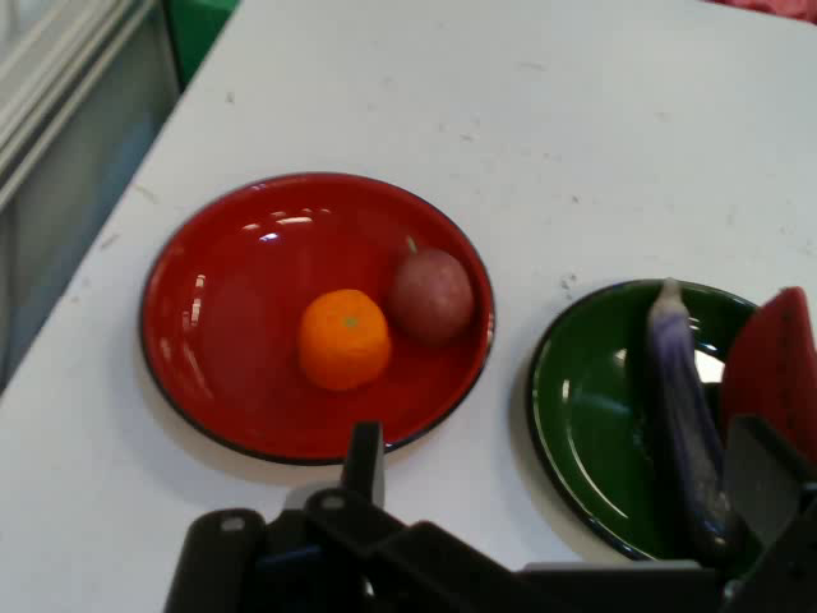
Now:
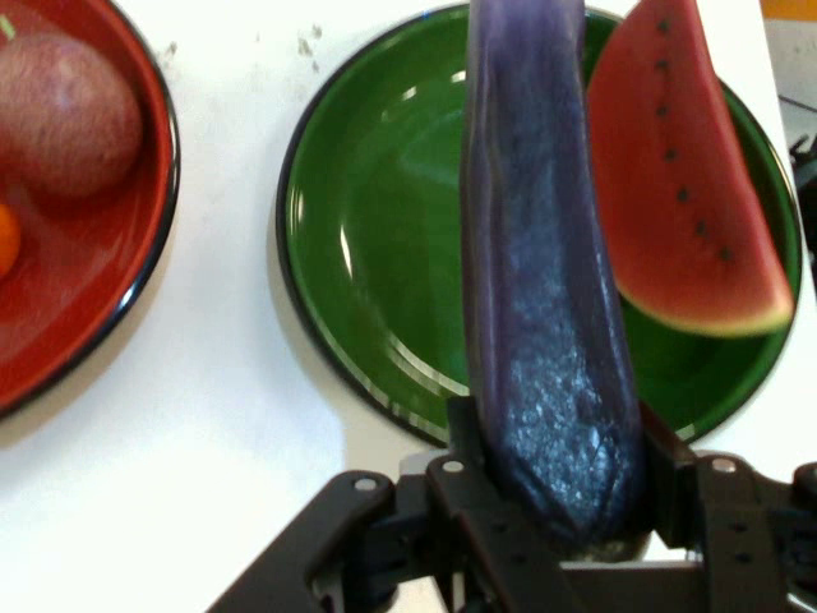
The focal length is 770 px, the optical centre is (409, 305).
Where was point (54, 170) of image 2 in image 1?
[427, 324]
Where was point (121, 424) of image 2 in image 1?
[428, 479]
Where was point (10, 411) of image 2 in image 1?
[386, 448]
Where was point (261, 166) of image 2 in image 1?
[527, 347]
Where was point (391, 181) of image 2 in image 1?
[609, 372]
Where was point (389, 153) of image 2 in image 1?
[610, 355]
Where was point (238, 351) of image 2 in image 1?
[501, 453]
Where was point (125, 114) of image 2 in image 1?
[469, 301]
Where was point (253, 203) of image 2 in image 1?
[520, 367]
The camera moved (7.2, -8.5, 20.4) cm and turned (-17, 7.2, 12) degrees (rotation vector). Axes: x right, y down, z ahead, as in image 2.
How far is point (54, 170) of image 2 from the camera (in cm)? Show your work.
Same point in image 1: (427, 324)
Lens distortion: small
Corrected for the turn = (427, 324) rotated by (17, -7.2, -12) degrees = (308, 97)
Shift in x = 308 − 54 = 254 px
Pixels from centre = 308 − 409 = -101 px
Depth = (focal length × move right − pixels from centre × move ahead) ÷ shift = (770 × 7.2 − (-101) × 20.4) ÷ 254 = (5544 − (-2060.4)) ÷ 254 = 7604.4 ÷ 254 = 29.9 cm
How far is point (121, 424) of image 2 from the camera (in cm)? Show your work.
Same point in image 1: (428, 479)
Lens distortion: small
Corrected for the turn = (428, 479) rotated by (17, -7.2, -12) degrees = (343, 252)
Shift in x = 343 − 121 = 222 px
Pixels from centre = 343 − 409 = -66 px
Depth = (focal length × move right − pixels from centre × move ahead) ÷ shift = (770 × 7.2 − (-66) × 20.4) ÷ 222 = (5544 − (-1346.4)) ÷ 222 = 6890.4 ÷ 222 = 31.0 cm
